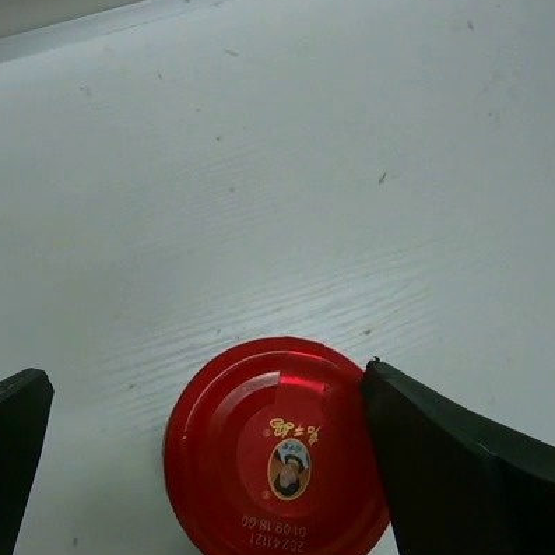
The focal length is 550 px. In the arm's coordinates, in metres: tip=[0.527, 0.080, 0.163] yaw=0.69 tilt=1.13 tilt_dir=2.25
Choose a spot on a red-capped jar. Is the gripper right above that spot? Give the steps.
Red-capped jar: at (277, 460)
Where the gripper would land: (205, 380)
Gap right in the picture ≈ 0.018 m
Gap up in the picture ≈ -0.022 m
Picture right, in the arm's axes = (cos(yaw), sin(yaw)) = (cos(0.69), sin(0.69)) = (0.771, 0.637)
Picture up, in the arm's axes = (-sin(yaw), cos(yaw)) = (-0.637, 0.771)
Move = gap right · picture right + gap up · picture up = 0.018 · (0.771, 0.637) + (-0.022) · (-0.637, 0.771) = (0.028, -0.005) m
New position = tip + move = (0.527, 0.080) + (0.028, -0.005) = (0.555, 0.075) m
Distance to move = √(0.028² + (-0.005)²) = 0.028 m
Lined up (within 0.02 m)? 0.028 ≥ 0.02, so no
